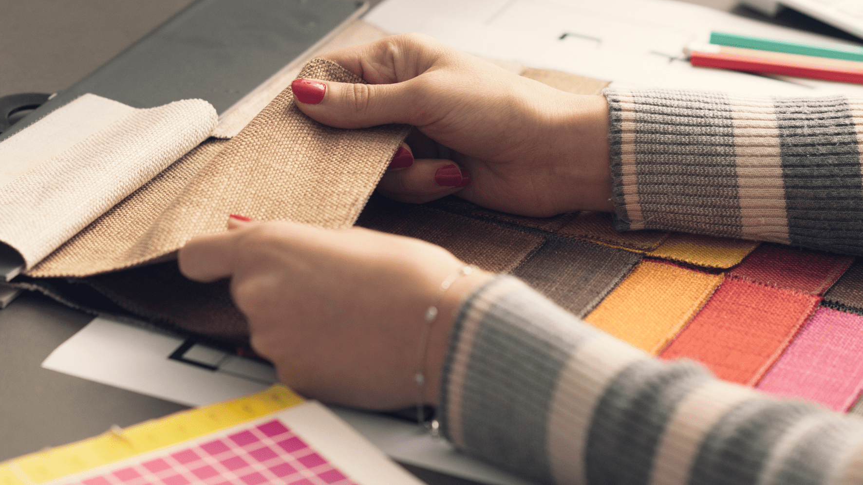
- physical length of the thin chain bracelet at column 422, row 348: 6.5 centimeters
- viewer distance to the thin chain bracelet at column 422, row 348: 63.1 centimeters
